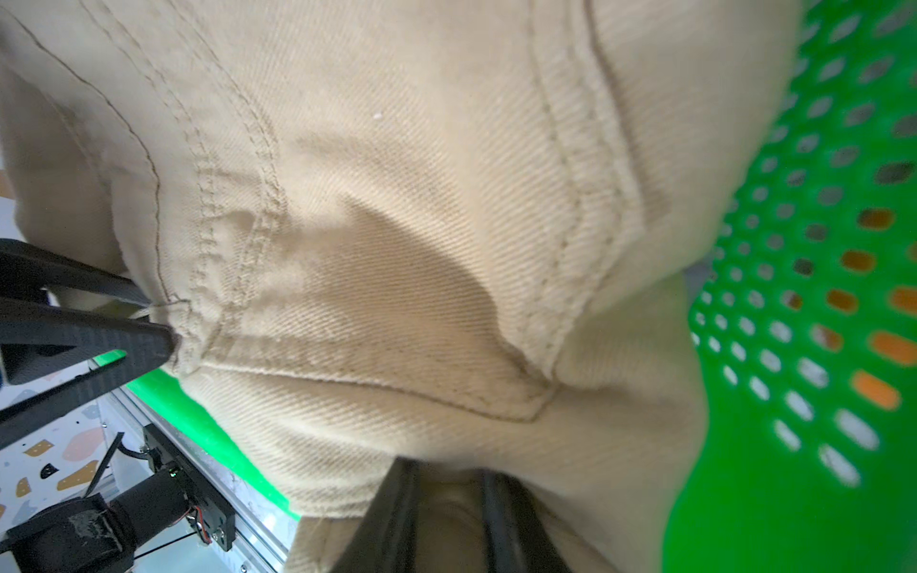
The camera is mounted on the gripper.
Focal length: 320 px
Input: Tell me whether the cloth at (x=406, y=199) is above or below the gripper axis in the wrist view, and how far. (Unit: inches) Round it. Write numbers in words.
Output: up by three inches
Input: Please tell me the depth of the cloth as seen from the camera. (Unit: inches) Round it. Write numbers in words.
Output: three inches
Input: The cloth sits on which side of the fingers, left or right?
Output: left
